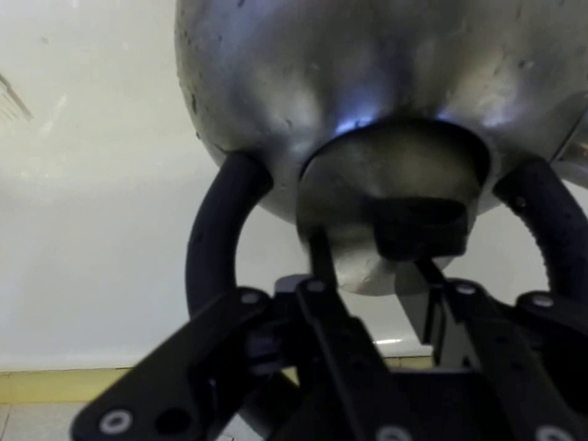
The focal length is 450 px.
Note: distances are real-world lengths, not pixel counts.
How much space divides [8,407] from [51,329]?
3.44 inches

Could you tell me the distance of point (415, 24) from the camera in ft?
0.387

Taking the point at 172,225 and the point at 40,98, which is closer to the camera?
the point at 40,98

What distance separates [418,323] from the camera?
0.482ft

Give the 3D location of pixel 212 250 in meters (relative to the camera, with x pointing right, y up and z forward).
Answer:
(-0.025, -0.009, 0.138)

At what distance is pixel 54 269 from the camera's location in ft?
1.177

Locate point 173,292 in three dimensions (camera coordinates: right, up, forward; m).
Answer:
(-0.091, -0.054, 0.337)

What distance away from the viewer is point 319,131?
0.135 meters

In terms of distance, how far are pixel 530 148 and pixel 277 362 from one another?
104 mm

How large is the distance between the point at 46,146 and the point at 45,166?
25mm

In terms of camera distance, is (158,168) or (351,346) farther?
(158,168)

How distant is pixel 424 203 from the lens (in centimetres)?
13.5

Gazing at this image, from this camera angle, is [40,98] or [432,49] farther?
[40,98]

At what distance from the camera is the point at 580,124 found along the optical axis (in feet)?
0.507

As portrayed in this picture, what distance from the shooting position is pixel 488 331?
0.329ft

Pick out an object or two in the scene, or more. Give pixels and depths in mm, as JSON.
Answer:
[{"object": "black arched handle", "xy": [217, 239], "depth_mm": 140}, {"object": "black knob", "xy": [422, 229], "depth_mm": 131}, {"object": "round lid", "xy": [342, 184], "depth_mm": 138}, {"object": "steel kettle", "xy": [397, 60], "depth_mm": 121}]

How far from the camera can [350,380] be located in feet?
0.271

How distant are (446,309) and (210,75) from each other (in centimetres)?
9.9
